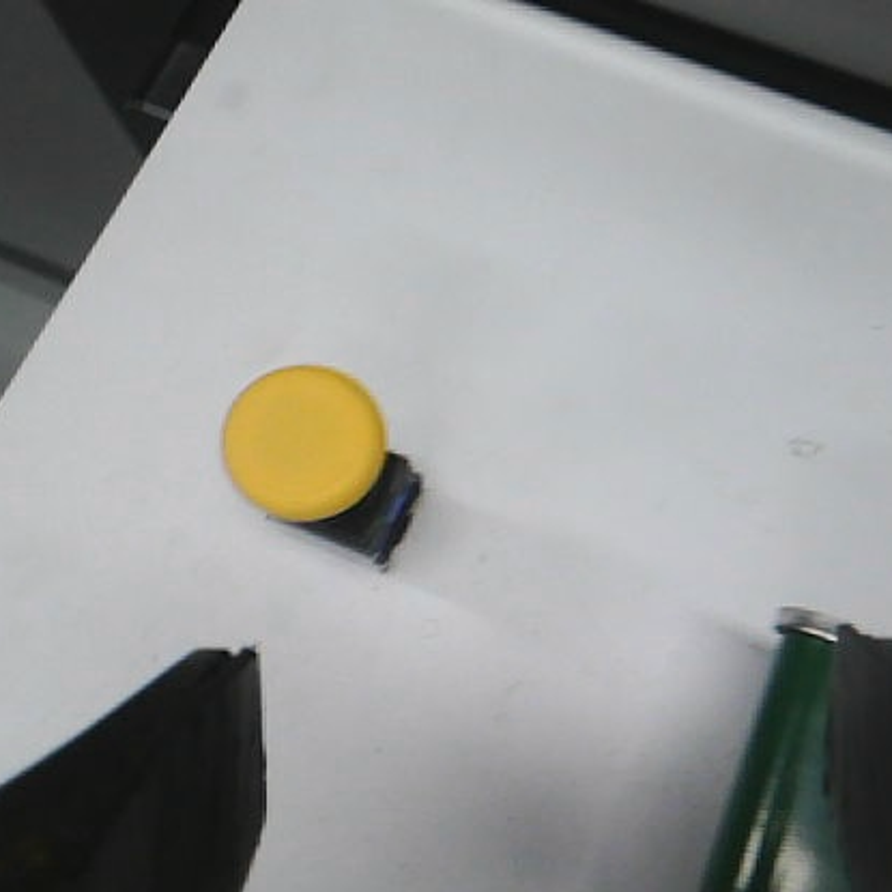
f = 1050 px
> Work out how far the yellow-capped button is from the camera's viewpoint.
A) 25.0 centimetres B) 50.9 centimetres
A)
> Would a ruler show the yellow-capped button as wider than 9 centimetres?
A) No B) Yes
A)
